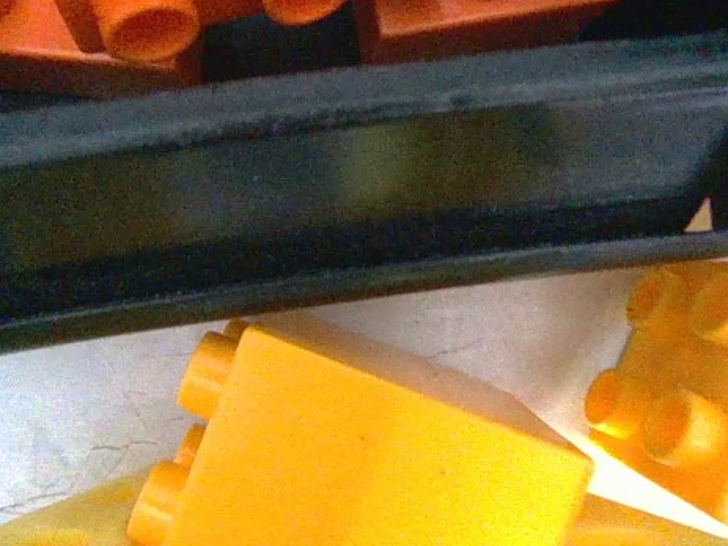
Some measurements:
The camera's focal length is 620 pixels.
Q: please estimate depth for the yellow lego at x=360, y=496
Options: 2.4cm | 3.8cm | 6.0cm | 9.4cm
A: 6.0cm
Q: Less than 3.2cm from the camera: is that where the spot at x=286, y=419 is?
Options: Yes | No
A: No
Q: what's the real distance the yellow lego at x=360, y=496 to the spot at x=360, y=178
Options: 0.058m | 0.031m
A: 0.031m
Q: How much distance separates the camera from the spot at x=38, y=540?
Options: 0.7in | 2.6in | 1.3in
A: 2.6in
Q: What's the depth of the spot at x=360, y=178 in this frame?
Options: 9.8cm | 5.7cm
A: 5.7cm
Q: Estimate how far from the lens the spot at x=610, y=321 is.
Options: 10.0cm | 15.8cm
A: 10.0cm
